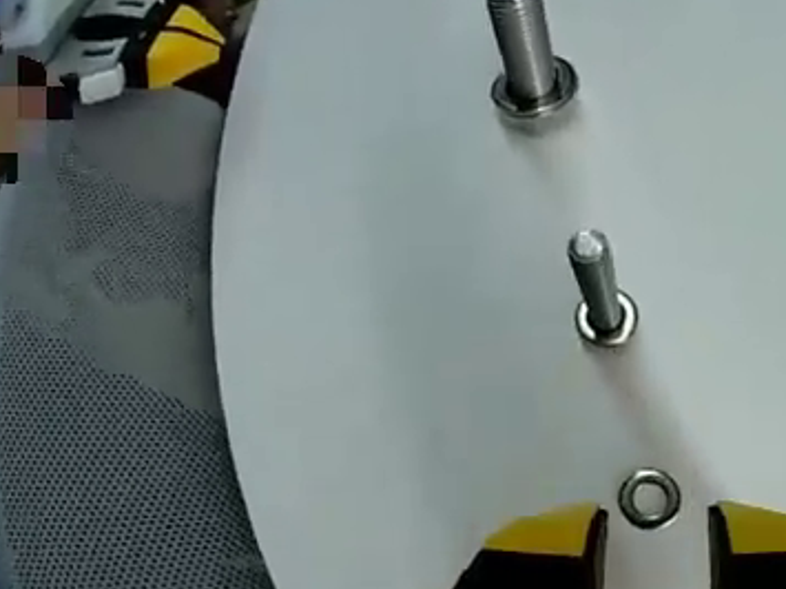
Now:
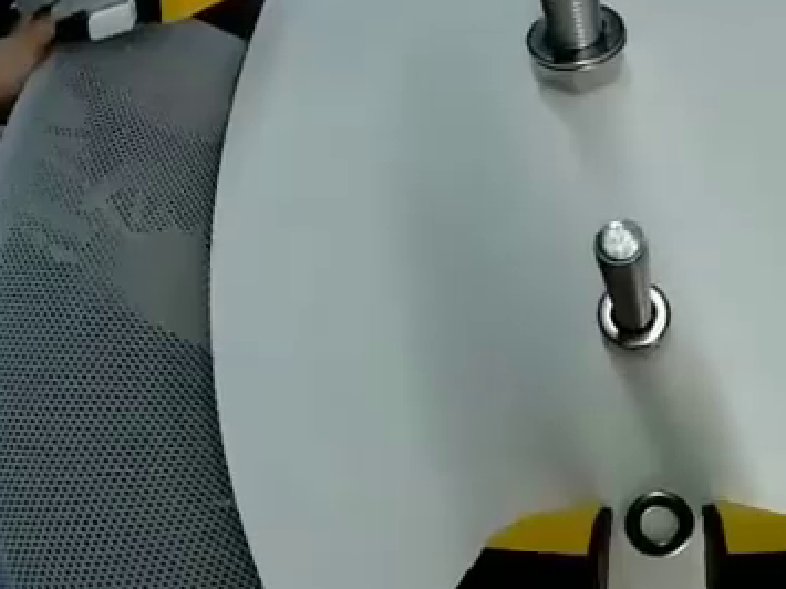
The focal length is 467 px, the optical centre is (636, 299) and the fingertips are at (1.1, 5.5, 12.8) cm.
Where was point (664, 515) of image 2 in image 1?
[653, 491]
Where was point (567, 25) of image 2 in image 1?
[526, 77]
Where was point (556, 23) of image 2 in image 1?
[516, 76]
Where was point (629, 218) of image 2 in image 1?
[595, 229]
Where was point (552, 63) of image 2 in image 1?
[515, 111]
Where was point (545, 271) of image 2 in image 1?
[524, 288]
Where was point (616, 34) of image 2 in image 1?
[569, 82]
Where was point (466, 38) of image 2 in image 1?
[429, 87]
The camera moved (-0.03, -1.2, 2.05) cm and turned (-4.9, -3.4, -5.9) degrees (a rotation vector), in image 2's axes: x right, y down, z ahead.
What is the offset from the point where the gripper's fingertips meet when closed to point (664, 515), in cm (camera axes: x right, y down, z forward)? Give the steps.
Match in image 1: (653, 491)
Lens distortion: large, but it has little effect on this depth
Without the rotation = (653, 491) rotated by (4.9, 3.4, 5.9) degrees = (663, 448)
Disparity in y = 448 - 515 = -67 px
Pixels from centre = 448 - 299 = 149 px
Depth = (focal length * move down - pixels from centre * move ahead) / disparity = (467 * (-1.2) - 149 * 2.05) / (-67) = (-560.4 - 305.45) / (-67) = -865.85 / (-67) = 12.9 cm
Right of the camera: about 0.8 cm
Down from the camera: about 6.4 cm
Offset = (right, down, depth) - fingertips = (0.8, 6.4, 12.9) - (1.1, 5.5, 12.8) = (-0.3, 0.9, 0.1) cm
If I closed now, would that point be between the fingertips? yes
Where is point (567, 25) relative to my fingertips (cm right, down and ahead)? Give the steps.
Match in image 1: (526, 77)
Lens distortion: too large to triangulate
Estimated depth: about 13.8 cm
Right of the camera: about -2.3 cm
Down from the camera: about -9.3 cm
Offset = (right, down, depth) - fingertips = (-2.3, -9.3, 13.8) - (1.1, 5.5, 12.8) = (-3.4, -14.8, 1.0) cm
If I closed now, would that point be between the fingertips? no
